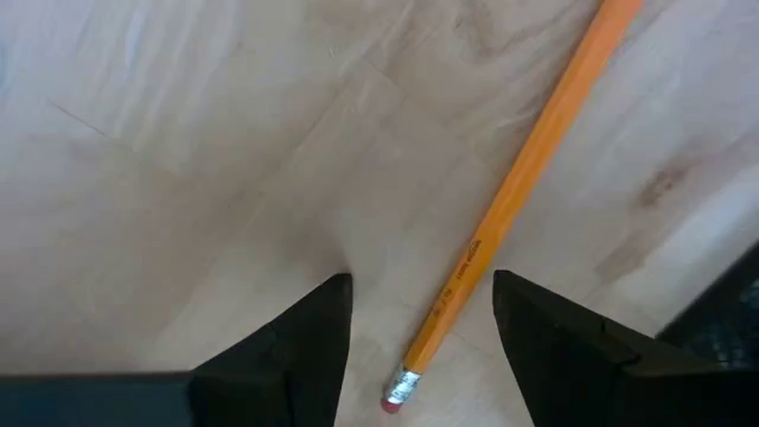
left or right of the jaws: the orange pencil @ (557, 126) Should be right.
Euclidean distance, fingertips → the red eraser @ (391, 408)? approx 1.6in
